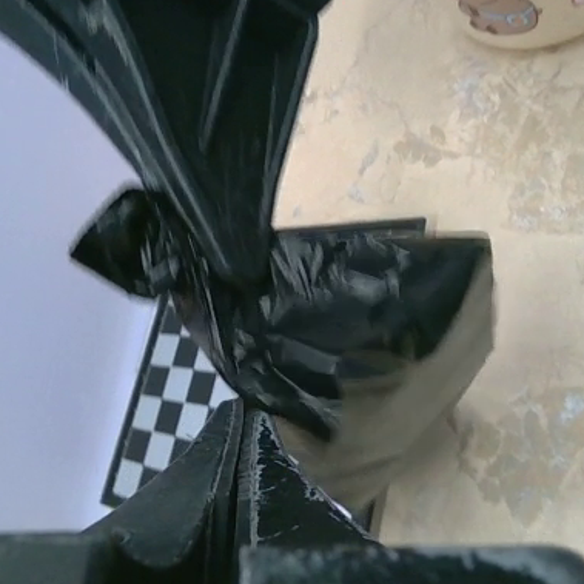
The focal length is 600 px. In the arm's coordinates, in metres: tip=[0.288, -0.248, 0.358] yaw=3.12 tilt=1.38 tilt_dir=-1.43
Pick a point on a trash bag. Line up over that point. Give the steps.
Trash bag: pixel (341, 312)
Spot straight below the gripper: (576, 547)
Error right in the picture ≈ 0.014 m (as if seen from straight overhead; perspective puts the point's pixel left of the landing spot)
Error up in the picture ≈ 0.035 m
Picture right, in the arm's axes = (cos(yaw), sin(yaw)) = (cos(3.12), sin(3.12)) = (-1.000, 0.022)
Picture up, in the arm's axes = (-sin(yaw), cos(yaw)) = (-0.022, -1.000)
Move = error right · picture right + error up · picture up = 0.014 · (-1.000, 0.022) + 0.035 · (-0.022, -1.000) = (-0.015, -0.035) m
New position = tip + move = (0.288, -0.248) + (-0.015, -0.035) = (0.273, -0.283) m
Length of the move = √((-0.015)² + (-0.035)²) = 0.038 m
Lined up already (within 0.02 m)? 0.038 ≥ 0.02, so no
